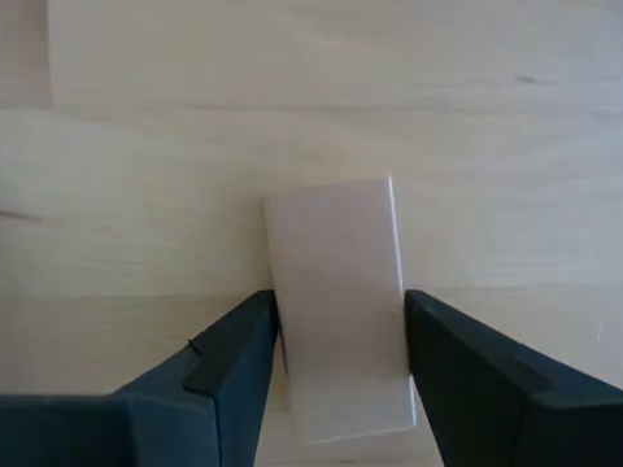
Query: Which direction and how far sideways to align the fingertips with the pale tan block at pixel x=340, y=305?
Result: The lateral offset of the pale tan block at pixel x=340, y=305 from the gripper fingertips is 0.1 cm right.
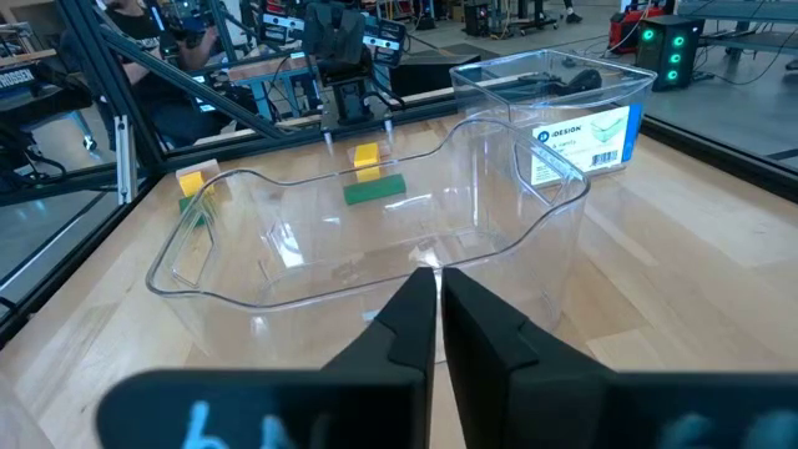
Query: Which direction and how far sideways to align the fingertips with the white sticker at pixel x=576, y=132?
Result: The lateral offset of the white sticker at pixel x=576, y=132 from the gripper fingertips is 17.3 cm right.
